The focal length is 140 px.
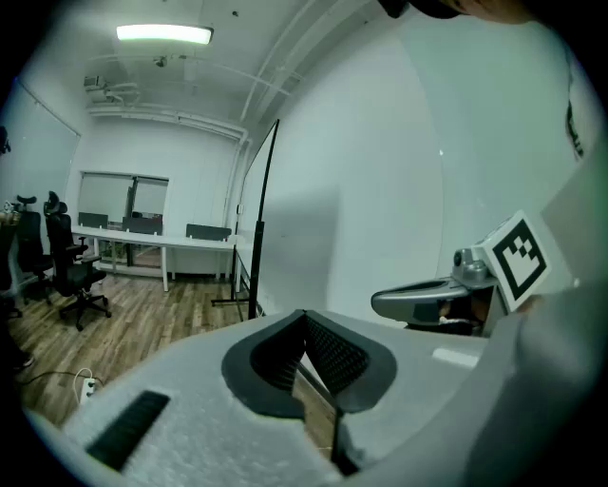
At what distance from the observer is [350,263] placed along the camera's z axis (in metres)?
0.735

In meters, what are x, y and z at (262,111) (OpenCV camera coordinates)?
(-0.891, -2.737, 2.348)

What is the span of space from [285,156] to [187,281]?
2.570 meters

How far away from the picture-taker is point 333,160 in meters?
0.892

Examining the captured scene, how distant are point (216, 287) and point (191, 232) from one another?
103.8 centimetres

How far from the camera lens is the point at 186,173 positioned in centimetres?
201.9

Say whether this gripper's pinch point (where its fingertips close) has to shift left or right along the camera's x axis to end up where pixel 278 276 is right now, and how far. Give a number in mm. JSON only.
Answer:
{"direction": "left", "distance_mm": 266}

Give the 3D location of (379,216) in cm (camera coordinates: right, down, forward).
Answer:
(34.9, -11.8, 62.4)

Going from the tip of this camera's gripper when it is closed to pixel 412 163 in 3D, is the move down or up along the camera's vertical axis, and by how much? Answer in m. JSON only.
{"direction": "up", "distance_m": 0.395}

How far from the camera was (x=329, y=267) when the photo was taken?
0.854m

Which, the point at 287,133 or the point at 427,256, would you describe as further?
the point at 287,133

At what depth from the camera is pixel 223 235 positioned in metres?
2.408

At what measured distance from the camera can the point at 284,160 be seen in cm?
157.6

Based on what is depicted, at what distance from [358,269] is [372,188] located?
0.414 metres

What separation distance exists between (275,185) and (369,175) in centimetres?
127.5

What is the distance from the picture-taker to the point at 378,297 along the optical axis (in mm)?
147

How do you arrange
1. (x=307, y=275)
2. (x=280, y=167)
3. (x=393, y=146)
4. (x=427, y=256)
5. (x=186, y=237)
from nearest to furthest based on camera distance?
1. (x=427, y=256)
2. (x=393, y=146)
3. (x=307, y=275)
4. (x=280, y=167)
5. (x=186, y=237)

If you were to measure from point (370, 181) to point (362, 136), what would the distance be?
314 millimetres

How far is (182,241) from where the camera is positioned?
181.6cm

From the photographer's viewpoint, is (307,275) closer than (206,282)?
Yes

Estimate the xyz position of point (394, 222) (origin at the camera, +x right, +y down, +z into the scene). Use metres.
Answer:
(0.390, -0.085, 0.563)

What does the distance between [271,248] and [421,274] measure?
1.420 metres

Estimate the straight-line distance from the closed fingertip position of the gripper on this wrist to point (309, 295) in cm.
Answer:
92.7

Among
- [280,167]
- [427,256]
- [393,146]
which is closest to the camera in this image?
[427,256]

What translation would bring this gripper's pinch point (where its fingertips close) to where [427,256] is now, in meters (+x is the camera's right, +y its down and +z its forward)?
(0.454, 0.003, 0.336)

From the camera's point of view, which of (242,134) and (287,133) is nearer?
(287,133)

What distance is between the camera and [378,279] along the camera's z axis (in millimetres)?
601
